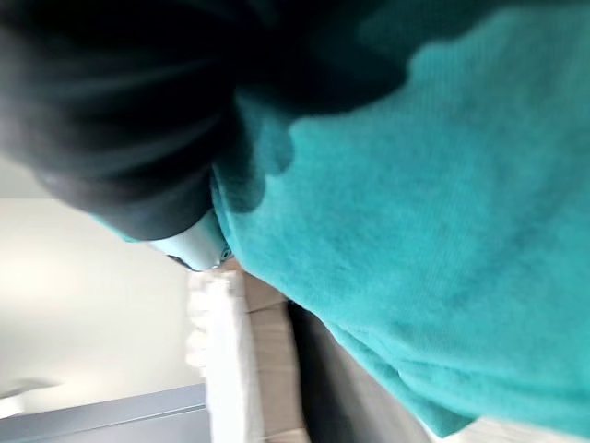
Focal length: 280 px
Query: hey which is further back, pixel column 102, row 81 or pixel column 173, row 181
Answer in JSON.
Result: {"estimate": "pixel column 173, row 181"}
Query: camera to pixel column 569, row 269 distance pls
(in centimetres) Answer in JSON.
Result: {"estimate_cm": 7.2}
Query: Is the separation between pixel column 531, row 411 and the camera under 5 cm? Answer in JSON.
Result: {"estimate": false}
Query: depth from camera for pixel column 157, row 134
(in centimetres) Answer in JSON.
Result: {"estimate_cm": 7.5}
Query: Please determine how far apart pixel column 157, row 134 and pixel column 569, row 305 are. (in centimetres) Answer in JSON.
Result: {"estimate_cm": 12.1}
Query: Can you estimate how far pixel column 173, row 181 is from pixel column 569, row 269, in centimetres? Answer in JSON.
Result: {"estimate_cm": 11.3}
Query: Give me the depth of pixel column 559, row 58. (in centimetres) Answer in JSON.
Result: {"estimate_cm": 6.5}
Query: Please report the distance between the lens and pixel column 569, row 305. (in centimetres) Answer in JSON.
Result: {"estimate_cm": 7.4}
